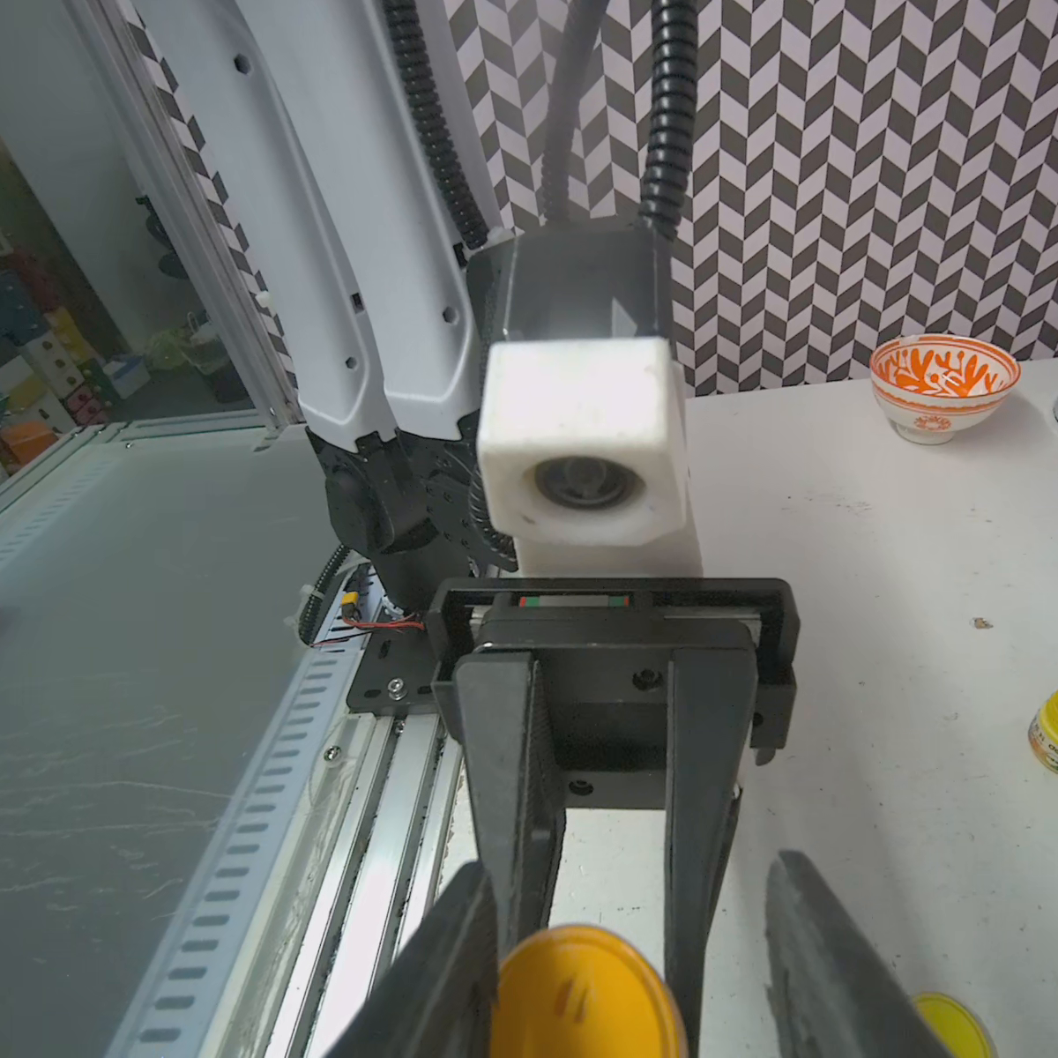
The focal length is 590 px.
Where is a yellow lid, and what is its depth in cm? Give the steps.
Location: (582, 997)
Edge pixels: (498, 991), (667, 991)
Size in pixels = 667 - 498 = 169 px
Actual size ~ 2.6 cm
Depth = focal length * actual size / size in pixels = 590 * 2.6 / 169 = 9.1 cm
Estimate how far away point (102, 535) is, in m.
0.561
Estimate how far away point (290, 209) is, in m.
0.264
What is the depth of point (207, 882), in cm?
30.8
